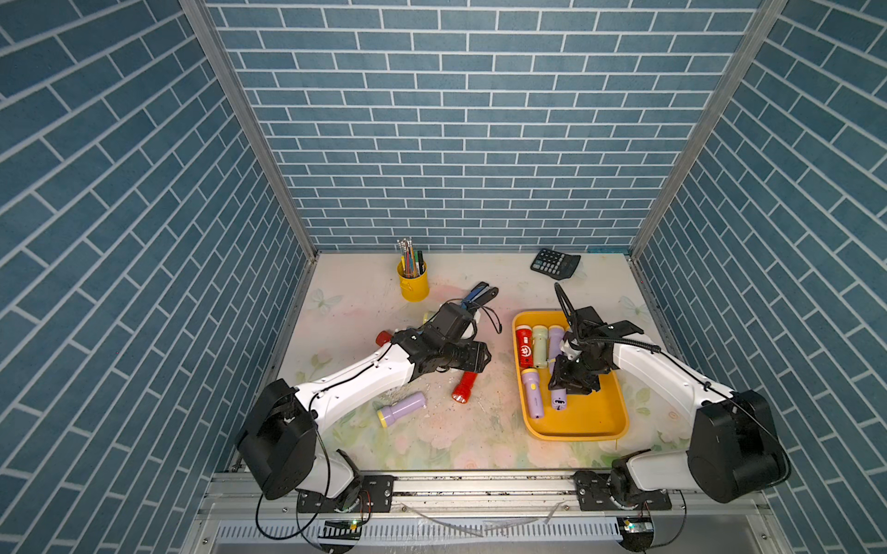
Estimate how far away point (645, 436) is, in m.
0.86
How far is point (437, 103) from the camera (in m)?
0.88
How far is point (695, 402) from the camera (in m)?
0.46
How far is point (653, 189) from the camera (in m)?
1.08
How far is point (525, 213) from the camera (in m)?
1.16
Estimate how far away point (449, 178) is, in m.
1.05
